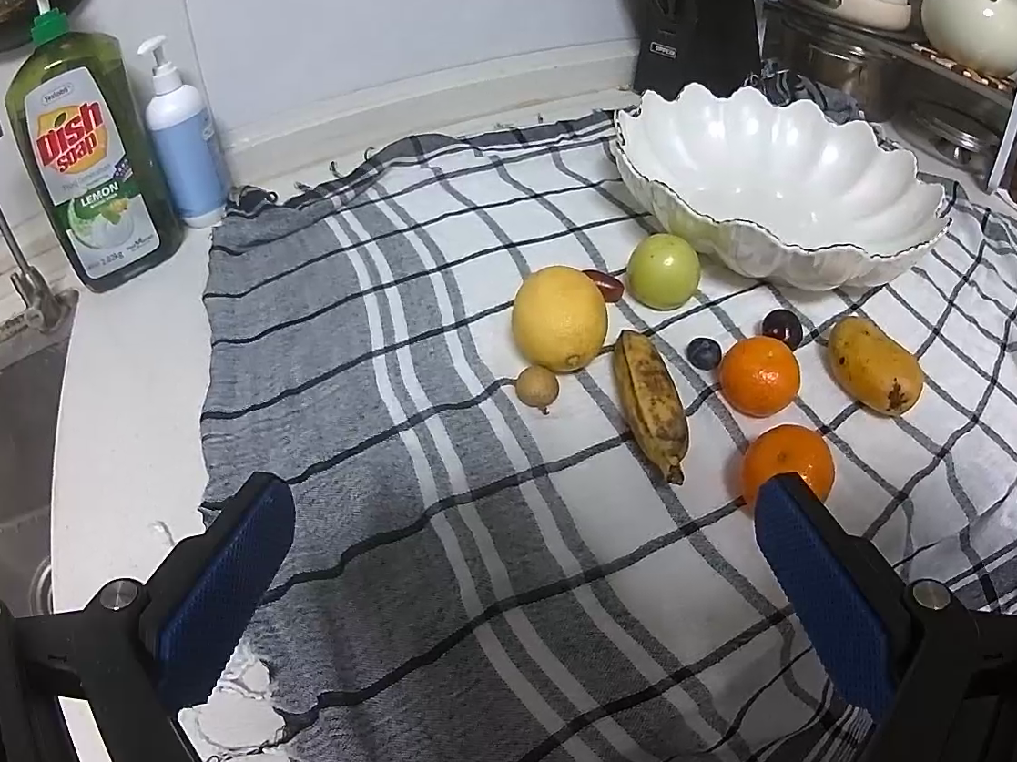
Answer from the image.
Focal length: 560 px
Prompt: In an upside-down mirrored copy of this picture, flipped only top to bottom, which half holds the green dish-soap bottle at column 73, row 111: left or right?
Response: Left.

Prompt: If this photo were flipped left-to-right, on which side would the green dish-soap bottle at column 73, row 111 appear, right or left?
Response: Right.

